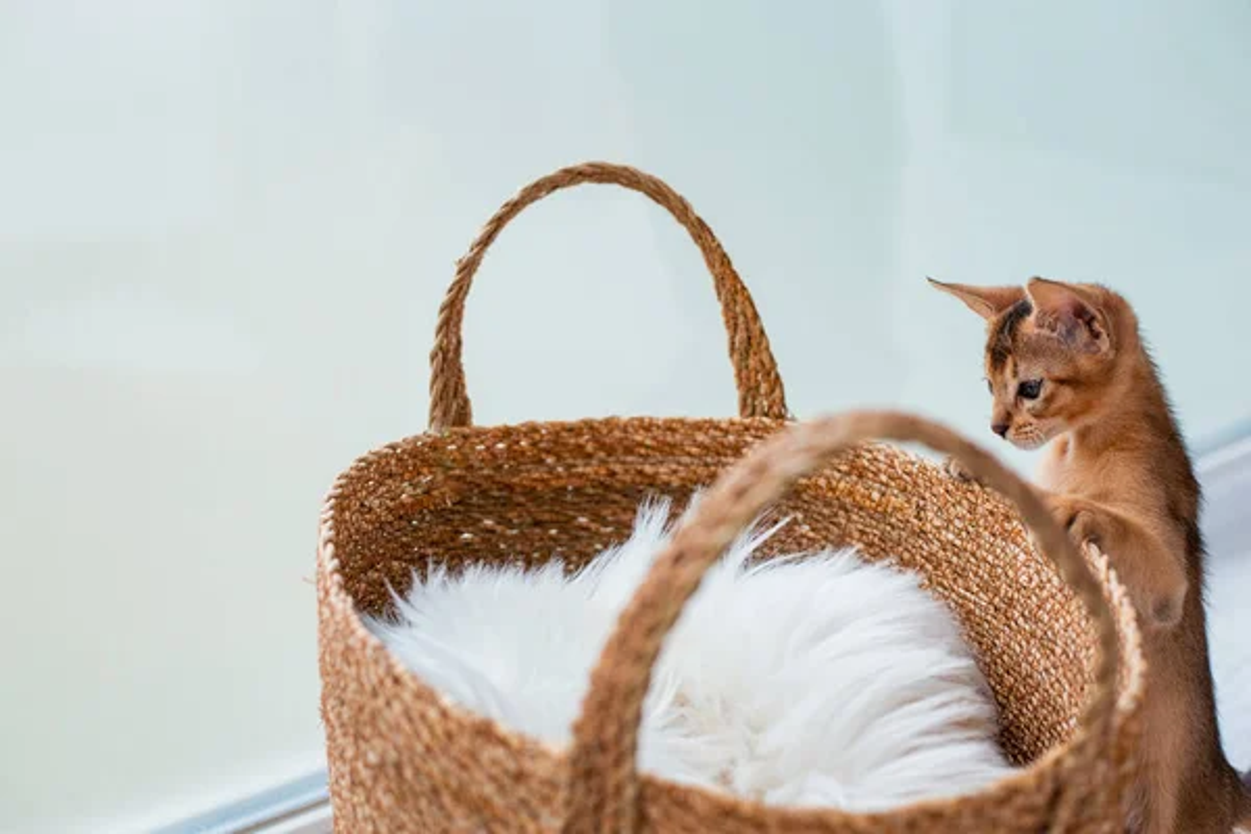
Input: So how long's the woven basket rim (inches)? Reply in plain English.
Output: 12.2 in or so.
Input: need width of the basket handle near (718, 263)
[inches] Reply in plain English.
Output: I'd estimate 6.0 in.
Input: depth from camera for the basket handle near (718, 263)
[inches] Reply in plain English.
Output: The basket handle near (718, 263) sits about 41.3 in away.
